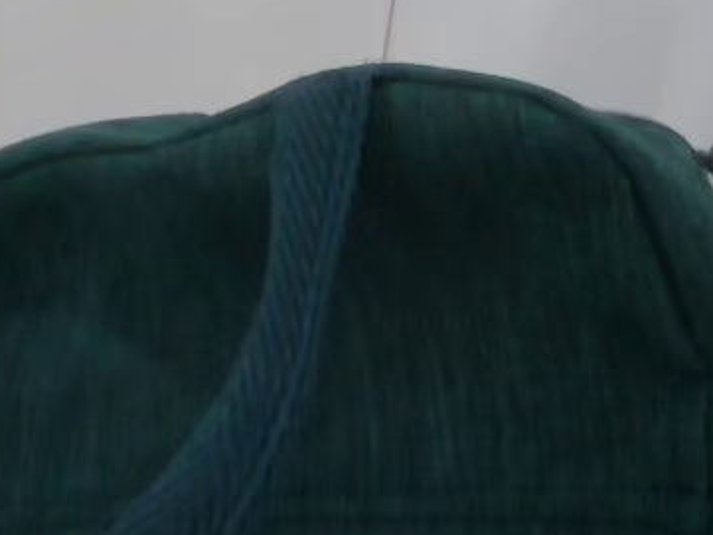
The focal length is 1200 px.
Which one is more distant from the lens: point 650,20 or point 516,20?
Point 650,20

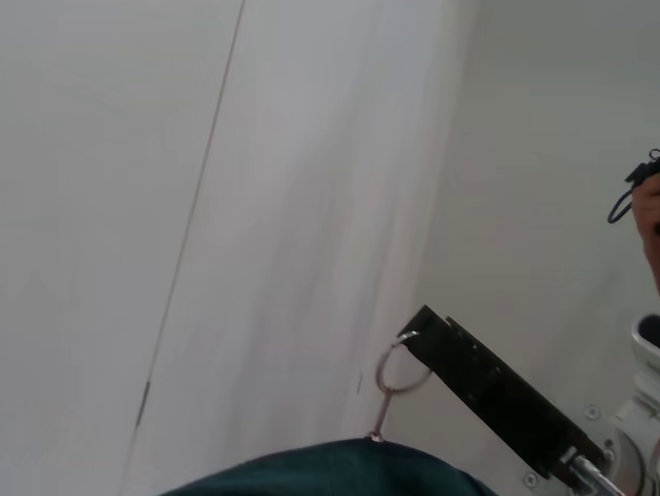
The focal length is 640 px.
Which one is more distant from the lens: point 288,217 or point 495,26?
Point 495,26

